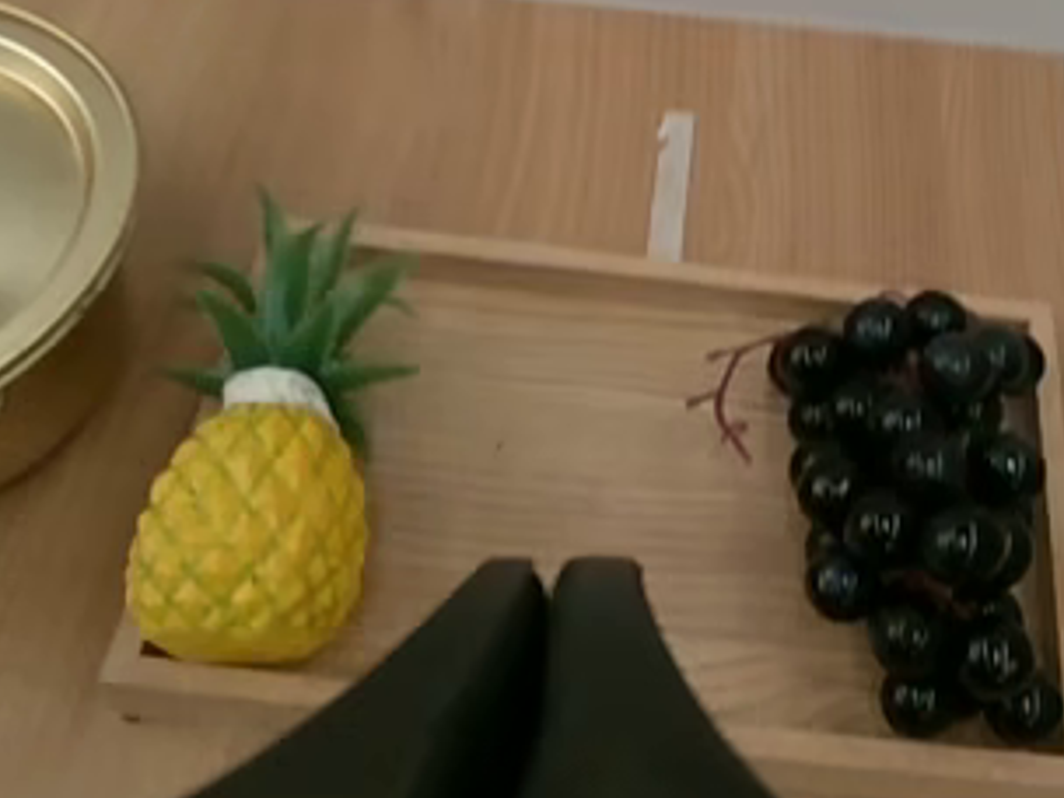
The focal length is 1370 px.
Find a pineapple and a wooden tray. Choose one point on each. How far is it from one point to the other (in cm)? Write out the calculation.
Pineapple: pixel (246, 565), depth ~ 33.0 cm
Wooden tray: pixel (540, 442), depth ~ 42.1 cm
Gap in the image plane ~ 6.3 cm
Depth gap = 42.1 - 33.0 = 9.1 cm
Total distance = sqrt(gap in the image plane**2 + depth gap**2) = sqrt(6.3**2 + 9.1**2) = 11.1 cm
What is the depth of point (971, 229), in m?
0.502
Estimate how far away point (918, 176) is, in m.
0.515
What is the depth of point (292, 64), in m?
0.529
